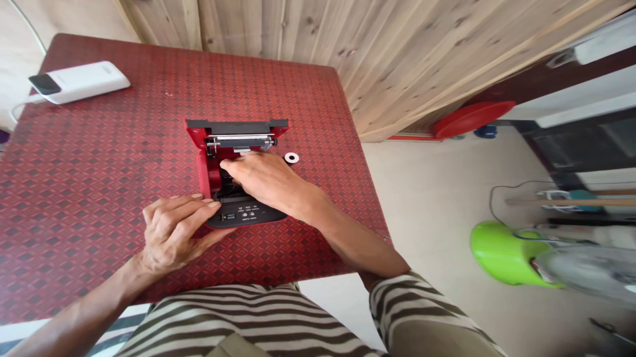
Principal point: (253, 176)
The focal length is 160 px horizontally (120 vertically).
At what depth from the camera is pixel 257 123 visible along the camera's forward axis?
7.44 inches

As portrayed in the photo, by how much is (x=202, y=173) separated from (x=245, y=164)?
78 millimetres

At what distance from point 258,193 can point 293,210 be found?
0.045 m

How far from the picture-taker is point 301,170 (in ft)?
1.191

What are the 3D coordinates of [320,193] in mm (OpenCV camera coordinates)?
(76, 25, 180)

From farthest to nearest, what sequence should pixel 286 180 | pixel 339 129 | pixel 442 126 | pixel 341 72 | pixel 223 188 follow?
pixel 442 126 → pixel 341 72 → pixel 339 129 → pixel 223 188 → pixel 286 180

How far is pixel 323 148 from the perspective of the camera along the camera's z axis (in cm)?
39.2

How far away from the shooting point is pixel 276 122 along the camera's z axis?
194 mm

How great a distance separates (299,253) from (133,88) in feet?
1.875

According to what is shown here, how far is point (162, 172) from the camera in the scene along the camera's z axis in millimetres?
308

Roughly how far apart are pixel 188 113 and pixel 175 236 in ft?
1.088

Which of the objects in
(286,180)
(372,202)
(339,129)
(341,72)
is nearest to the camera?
(286,180)

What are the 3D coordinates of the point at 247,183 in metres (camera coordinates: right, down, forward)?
(-0.007, 0.010, 0.189)

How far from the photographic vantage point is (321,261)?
12.20 inches

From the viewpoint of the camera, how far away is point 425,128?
5.017ft

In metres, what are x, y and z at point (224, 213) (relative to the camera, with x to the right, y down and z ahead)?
(-0.037, 0.063, 0.207)

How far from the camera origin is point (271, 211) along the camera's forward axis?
0.722 ft

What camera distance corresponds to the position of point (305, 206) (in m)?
0.171

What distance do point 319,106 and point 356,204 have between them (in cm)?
34.4

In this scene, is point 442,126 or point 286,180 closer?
point 286,180

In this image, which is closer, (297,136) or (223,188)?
(223,188)

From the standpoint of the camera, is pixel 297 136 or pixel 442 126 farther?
pixel 442 126

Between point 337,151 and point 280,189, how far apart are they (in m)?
0.304
